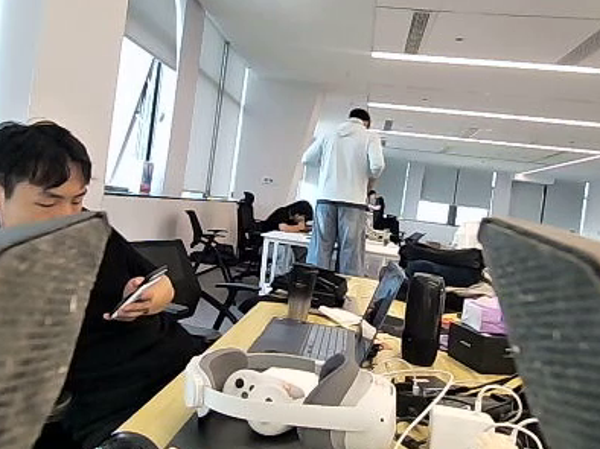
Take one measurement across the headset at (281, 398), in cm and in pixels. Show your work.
Physical span ≈ 27.9 cm
Edges: (187, 388), (394, 411)
Apparent span = √((394 - 187)² + (411 - 388)²) = 208 px
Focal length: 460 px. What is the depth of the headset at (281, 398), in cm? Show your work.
Depth = focal length · physical span / apparent span = 460 · 27.9 / 208 = 61.7 cm
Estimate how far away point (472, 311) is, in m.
1.243
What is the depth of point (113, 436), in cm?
57.7
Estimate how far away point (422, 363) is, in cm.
115.1
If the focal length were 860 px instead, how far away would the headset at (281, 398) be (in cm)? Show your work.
Depth = focal length · physical span / apparent span = 860 · 27.9 / 208 = 115.4 cm
